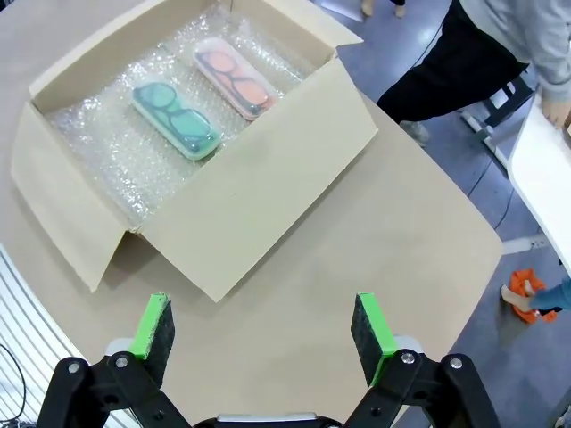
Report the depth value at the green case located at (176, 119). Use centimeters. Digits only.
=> 40.7
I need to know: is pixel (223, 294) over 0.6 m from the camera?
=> No.
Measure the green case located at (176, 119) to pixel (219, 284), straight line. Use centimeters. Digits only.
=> 22.7
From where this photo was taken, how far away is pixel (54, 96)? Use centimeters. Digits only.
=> 34.4
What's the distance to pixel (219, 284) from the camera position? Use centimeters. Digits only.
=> 37.0
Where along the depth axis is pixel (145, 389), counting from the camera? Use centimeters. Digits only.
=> 7.6
